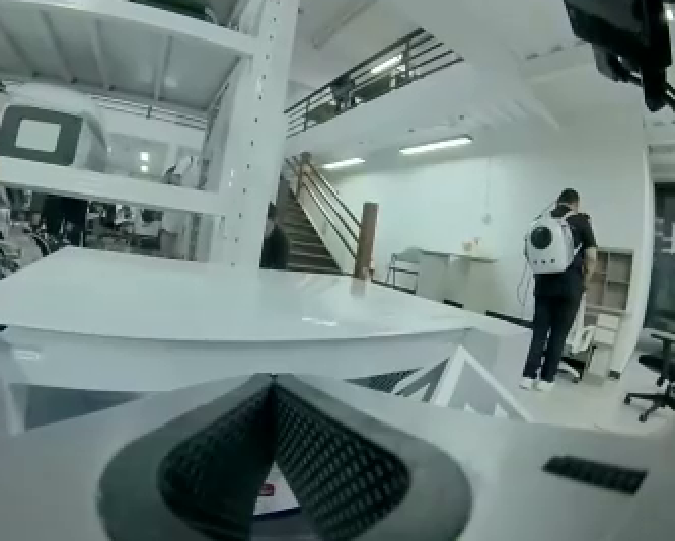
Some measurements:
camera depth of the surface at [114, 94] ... 0.856 m
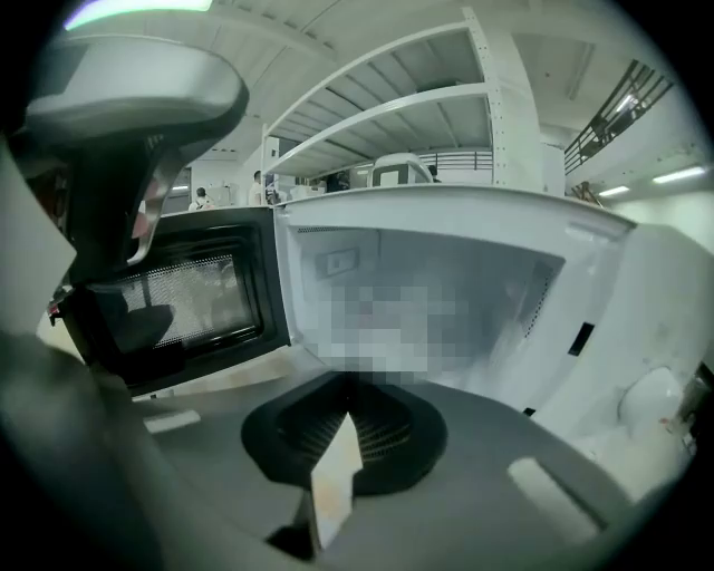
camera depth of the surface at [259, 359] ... 0.258 m
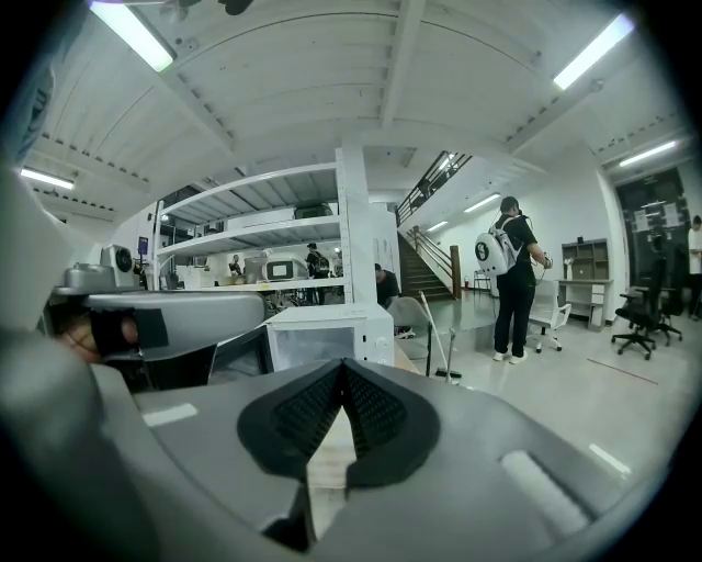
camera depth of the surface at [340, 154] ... 1.047 m
